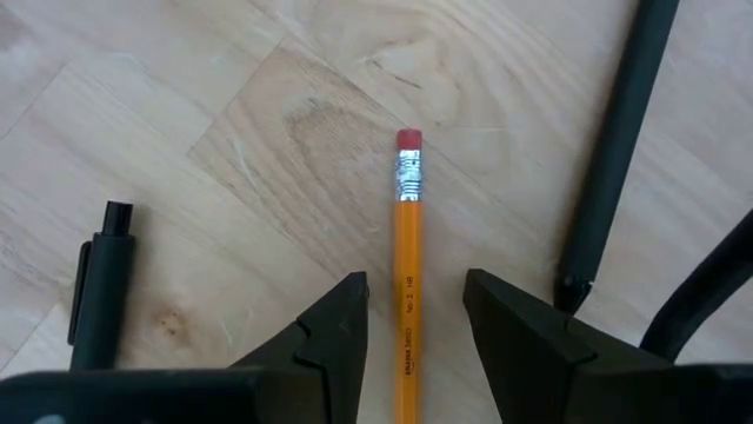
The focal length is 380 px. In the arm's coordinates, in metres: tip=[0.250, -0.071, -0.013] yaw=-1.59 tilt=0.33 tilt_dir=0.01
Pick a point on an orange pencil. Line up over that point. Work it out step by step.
Orange pencil: pixel (407, 277)
Going straight down, the gripper lands at: (414, 282)
Offset right in the picture ~ -0.002 m
Offset up in the picture ~ 0.002 m
Picture right, in the arm's axes = (cos(yaw), sin(yaw)) = (cos(-1.59), sin(-1.59)) = (-0.019, -1.000)
Picture up, in the arm's axes = (-sin(yaw), cos(yaw)) = (1.000, -0.019)
Move = offset right * picture right + offset up * picture up = -0.002 * (-0.019, -1.000) + 0.002 * (1.000, -0.019) = (0.002, 0.002) m
Goal = tip + move = (0.250, -0.071) + (0.002, 0.002) = (0.252, -0.069) m
Distance to move = sqrt(0.002**2 + 0.002**2) = 0.003 m
Lined up to begin with (within 0.02 m)? 0.003 < 0.02, so yes
